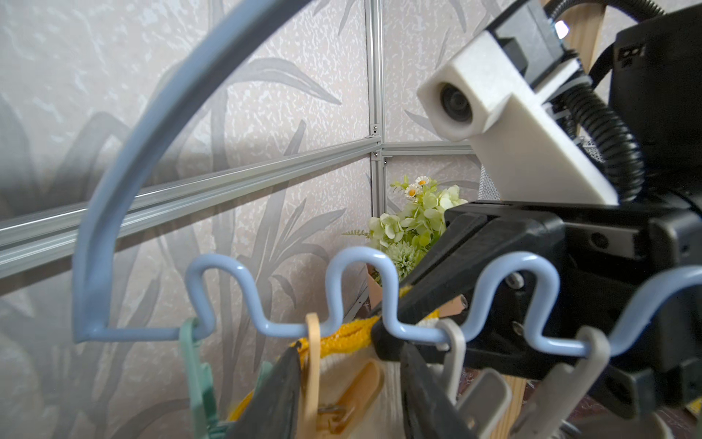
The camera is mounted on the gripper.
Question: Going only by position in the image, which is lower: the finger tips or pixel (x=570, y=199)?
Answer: The finger tips.

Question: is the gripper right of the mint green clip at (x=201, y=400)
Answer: Yep.

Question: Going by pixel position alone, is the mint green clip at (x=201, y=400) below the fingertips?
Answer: Yep.

